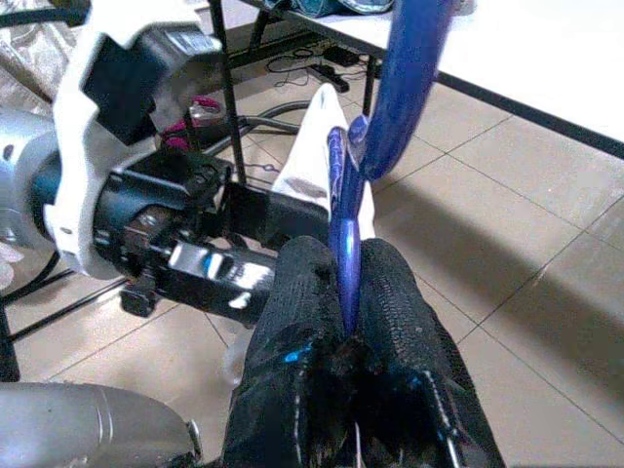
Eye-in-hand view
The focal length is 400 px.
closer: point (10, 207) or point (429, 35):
Point (429, 35).
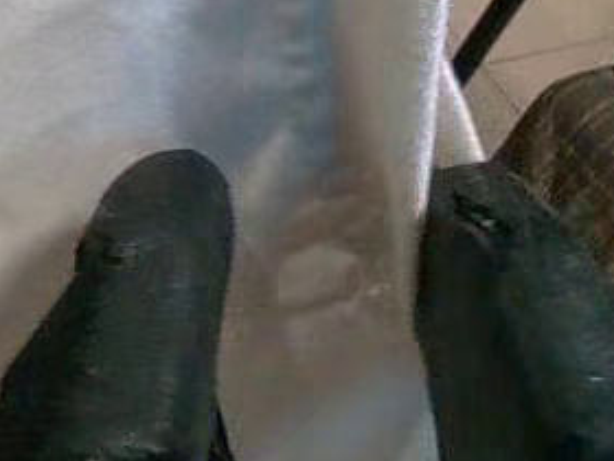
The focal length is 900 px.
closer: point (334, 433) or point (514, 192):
Point (514, 192).
